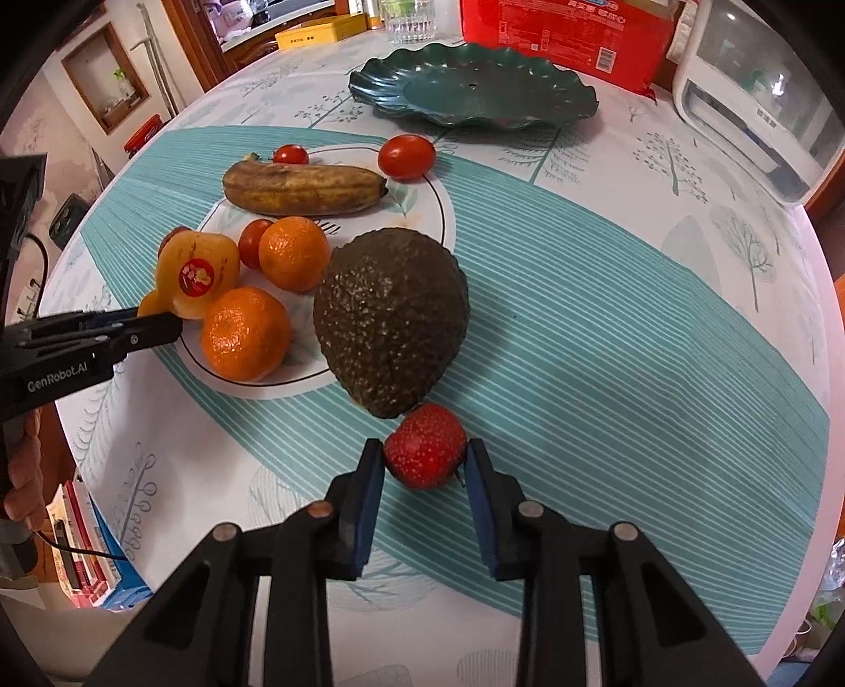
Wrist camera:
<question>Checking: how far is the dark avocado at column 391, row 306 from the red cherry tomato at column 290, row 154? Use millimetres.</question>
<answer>Roughly 181 mm</answer>
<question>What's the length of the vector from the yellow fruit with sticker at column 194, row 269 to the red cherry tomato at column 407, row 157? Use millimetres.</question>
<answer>Roughly 139 mm</answer>
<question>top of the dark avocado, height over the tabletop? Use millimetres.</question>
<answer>Roughly 57 mm</answer>
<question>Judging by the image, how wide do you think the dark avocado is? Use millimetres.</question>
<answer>Roughly 57 mm</answer>
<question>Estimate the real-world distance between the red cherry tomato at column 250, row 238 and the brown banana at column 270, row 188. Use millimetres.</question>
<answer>Roughly 36 mm</answer>
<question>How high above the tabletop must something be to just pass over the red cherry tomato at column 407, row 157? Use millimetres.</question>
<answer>Roughly 27 mm</answer>
